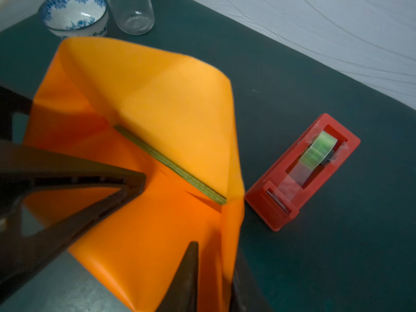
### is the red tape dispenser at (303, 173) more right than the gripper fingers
yep

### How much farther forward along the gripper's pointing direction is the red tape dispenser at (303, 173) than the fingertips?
Roughly 0.11m ahead of the tips.

